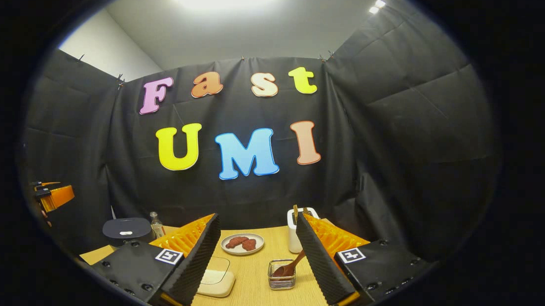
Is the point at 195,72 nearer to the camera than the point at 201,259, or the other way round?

the point at 201,259

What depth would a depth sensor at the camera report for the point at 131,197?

75.4 centimeters

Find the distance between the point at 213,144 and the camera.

93.7 centimeters

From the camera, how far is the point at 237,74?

105.5 centimeters

